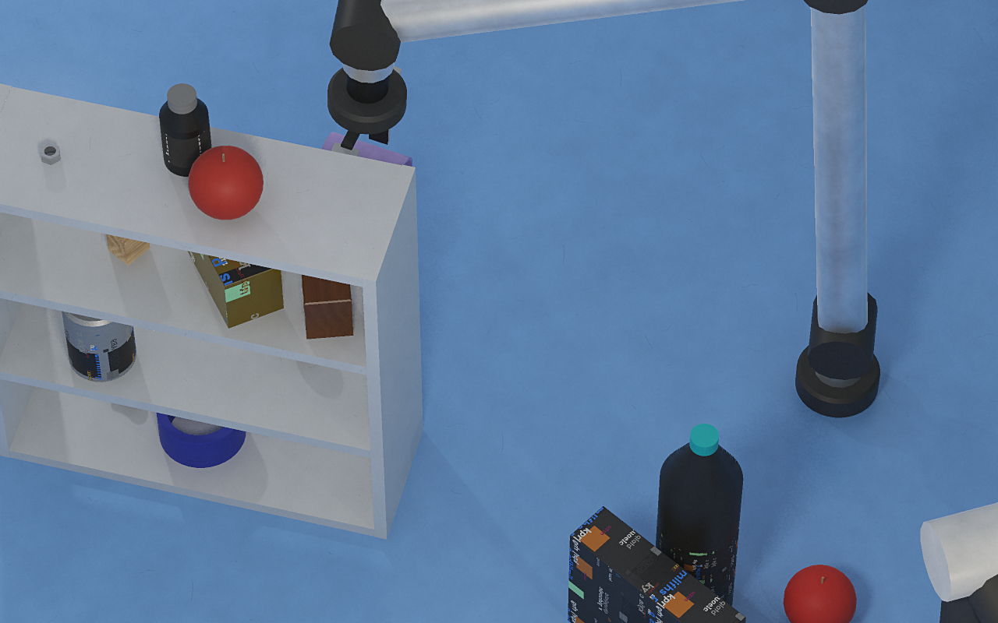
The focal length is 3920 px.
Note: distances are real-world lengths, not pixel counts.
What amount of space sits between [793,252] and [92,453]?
0.854 m

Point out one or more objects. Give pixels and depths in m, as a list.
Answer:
- block (327, 307): 4.078 m
- bottle (183, 128): 3.996 m

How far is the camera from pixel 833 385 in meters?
4.433

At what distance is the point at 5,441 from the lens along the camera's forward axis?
4.394 metres

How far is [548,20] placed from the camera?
3994 millimetres

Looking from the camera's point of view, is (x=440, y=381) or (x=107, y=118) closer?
(x=107, y=118)

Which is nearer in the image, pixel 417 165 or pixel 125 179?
pixel 125 179

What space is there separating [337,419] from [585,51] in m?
0.741

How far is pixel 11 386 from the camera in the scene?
4364 millimetres

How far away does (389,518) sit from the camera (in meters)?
4.341

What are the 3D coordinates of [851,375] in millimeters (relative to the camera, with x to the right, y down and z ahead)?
(394, 72, 4393)

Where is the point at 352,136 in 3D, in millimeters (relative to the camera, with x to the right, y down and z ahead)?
(-155, -186, 4160)

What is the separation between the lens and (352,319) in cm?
413.6

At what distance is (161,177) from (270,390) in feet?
1.072

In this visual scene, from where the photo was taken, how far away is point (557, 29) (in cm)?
479.9

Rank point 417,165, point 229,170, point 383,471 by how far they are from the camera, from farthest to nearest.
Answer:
point 417,165 → point 383,471 → point 229,170

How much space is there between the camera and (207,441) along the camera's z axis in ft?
14.295

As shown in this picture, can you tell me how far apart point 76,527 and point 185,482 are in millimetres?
131
